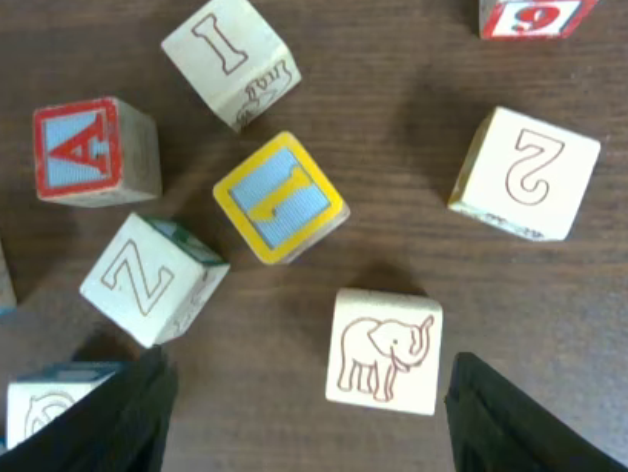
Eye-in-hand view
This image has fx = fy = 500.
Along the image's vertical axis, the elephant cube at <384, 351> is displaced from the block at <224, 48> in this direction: down.
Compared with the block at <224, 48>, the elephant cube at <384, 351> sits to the right in the photo.
